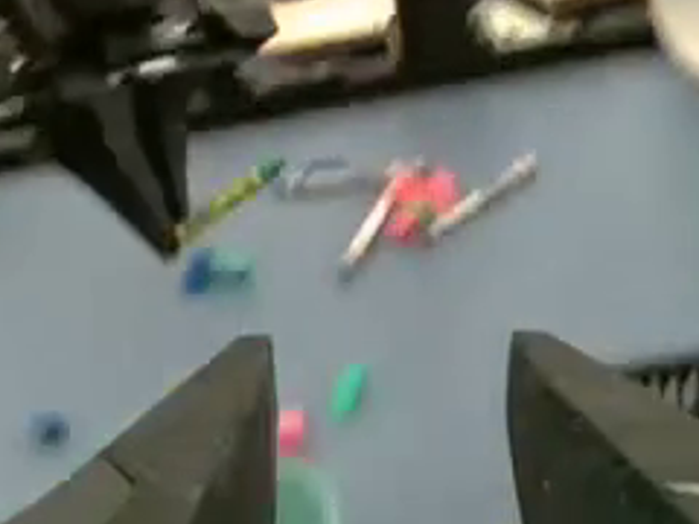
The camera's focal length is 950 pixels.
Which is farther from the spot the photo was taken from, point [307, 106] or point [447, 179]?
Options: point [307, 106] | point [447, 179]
point [307, 106]
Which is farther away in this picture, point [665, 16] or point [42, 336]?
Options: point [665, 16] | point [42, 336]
point [665, 16]
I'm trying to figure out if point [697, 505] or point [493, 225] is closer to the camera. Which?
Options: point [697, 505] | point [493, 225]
point [697, 505]
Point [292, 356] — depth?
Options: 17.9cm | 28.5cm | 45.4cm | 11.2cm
45.4cm
